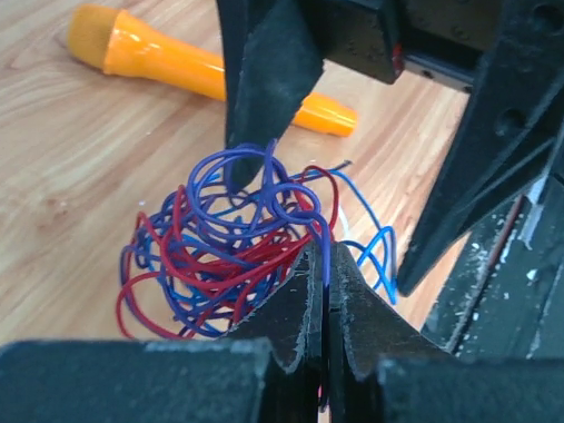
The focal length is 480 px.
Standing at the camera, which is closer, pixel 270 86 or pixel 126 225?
pixel 270 86

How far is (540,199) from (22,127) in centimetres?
48.4

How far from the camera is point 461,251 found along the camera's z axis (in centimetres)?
44.6

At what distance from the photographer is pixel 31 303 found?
0.323 m

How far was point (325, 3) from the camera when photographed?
185 millimetres

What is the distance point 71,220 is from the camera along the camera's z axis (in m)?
0.346

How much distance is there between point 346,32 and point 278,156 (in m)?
0.219

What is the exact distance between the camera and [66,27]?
15.41 inches

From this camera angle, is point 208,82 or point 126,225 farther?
point 208,82

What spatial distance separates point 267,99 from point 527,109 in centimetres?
11.0

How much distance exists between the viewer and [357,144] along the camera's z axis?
1.456 feet

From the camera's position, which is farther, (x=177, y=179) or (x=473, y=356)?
(x=473, y=356)

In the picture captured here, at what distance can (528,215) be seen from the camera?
480 millimetres

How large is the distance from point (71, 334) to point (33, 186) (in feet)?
0.343

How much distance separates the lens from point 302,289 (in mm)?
103

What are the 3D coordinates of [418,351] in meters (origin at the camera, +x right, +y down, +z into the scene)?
(0.020, 0.021, 0.070)

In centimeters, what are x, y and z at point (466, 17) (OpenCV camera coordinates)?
(5.8, -6.1, 14.4)

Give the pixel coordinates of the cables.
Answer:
(228, 235)
